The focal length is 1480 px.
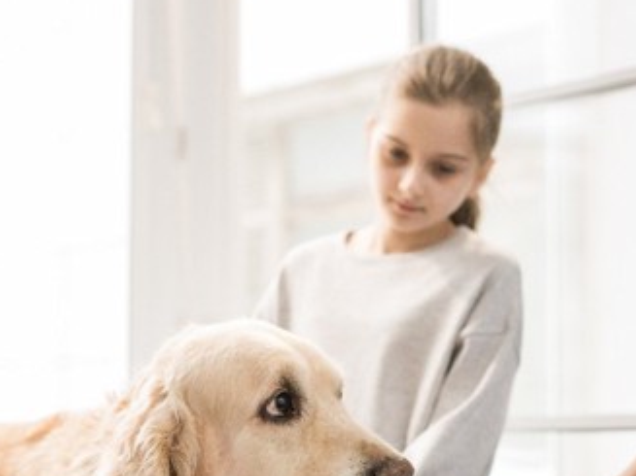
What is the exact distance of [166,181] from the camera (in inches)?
111

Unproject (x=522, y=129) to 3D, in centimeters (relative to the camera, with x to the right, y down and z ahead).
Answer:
(37, -20, 266)

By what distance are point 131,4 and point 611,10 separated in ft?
3.08

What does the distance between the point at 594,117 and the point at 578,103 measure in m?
0.04

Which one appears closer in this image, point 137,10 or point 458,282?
point 458,282

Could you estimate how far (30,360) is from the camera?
10.6ft

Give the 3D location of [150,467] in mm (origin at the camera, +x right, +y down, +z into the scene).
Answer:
(-153, 211, 1376)

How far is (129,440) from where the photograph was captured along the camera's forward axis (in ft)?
4.61

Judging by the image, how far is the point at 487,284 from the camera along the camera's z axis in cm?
202

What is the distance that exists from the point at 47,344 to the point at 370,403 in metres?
1.33

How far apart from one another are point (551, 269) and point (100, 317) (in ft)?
3.46

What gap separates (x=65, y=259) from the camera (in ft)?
10.7

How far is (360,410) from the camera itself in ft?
6.77

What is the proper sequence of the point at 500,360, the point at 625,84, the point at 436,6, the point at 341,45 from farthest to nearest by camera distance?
the point at 341,45
the point at 436,6
the point at 625,84
the point at 500,360

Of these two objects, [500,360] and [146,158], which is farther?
[146,158]

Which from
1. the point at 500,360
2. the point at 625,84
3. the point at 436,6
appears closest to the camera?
the point at 500,360

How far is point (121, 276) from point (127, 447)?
1765mm

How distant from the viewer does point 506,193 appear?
9.07 feet

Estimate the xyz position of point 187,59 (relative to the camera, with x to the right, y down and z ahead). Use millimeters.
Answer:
(-247, -341, 2874)

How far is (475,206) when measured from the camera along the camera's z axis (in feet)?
7.24

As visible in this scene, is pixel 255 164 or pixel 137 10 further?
pixel 255 164

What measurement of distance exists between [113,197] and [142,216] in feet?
1.34

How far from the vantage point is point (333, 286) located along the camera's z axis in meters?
2.14
